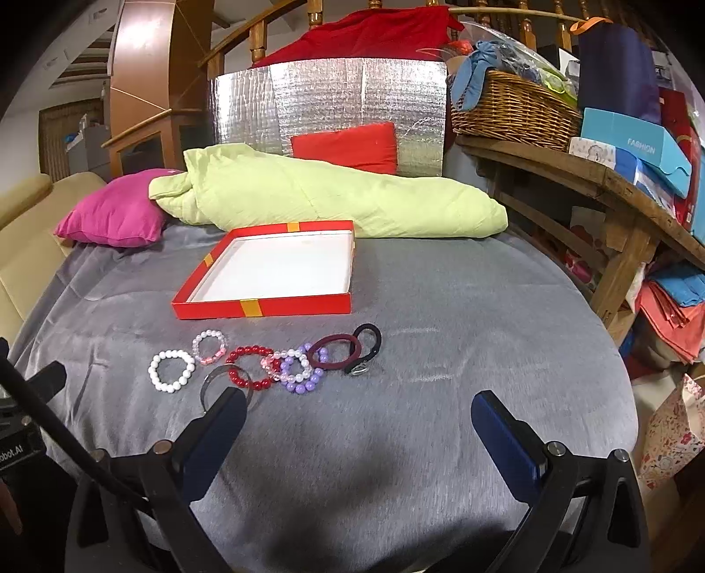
point column 143, row 448 distance from lens = 18.7 centimetres
depth reading for point column 578, row 407 = 21.5 centimetres
point column 558, row 143 depth from viewpoint = 49.8 centimetres
distance camera to point column 425, row 258 = 47.3 centimetres
depth of point column 313, row 223 = 53.5 centimetres
sensor-to-point column 241, row 476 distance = 18.3 centimetres
